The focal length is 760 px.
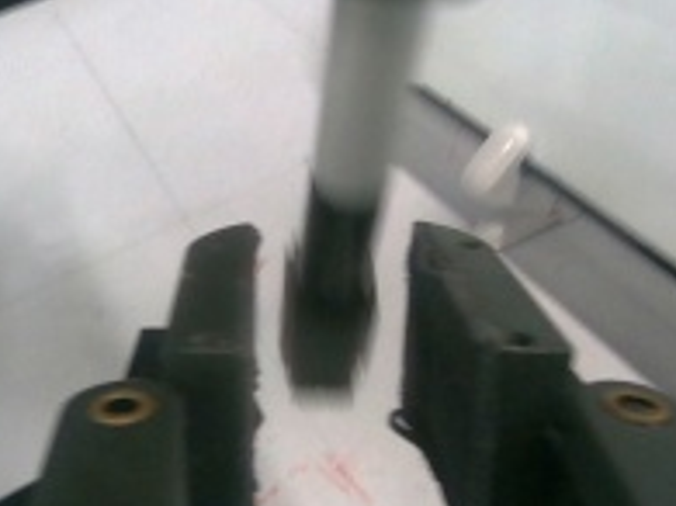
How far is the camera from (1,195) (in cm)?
29.8

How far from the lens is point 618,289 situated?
215mm

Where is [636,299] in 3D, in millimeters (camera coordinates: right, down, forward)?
(79, 13, 211)

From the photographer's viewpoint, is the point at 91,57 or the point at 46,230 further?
the point at 91,57

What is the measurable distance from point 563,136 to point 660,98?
2.5 cm

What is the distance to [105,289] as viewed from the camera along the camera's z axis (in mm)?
250

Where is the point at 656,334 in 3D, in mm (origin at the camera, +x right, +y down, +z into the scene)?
(81, 21, 202)

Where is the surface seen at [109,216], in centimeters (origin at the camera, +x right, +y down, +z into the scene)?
(-8.7, -1.4, 27.7)

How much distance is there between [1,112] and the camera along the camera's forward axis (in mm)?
348

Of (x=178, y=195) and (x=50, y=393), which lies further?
(x=178, y=195)

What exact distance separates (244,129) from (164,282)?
84 millimetres

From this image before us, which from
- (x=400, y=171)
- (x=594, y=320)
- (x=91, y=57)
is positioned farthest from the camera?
(x=91, y=57)

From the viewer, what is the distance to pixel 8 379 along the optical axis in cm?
22.6

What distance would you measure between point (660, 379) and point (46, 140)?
10.15 inches

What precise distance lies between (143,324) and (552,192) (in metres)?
0.13

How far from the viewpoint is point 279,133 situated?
29.8cm

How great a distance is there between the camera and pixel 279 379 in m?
0.21

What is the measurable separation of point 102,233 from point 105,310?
4.0 centimetres

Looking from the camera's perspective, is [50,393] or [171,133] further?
[171,133]

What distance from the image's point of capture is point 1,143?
1.074 ft

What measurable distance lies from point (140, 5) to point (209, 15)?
0.05m

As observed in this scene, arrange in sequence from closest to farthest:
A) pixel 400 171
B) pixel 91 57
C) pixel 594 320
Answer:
pixel 594 320 → pixel 400 171 → pixel 91 57

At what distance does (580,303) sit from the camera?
0.700 feet
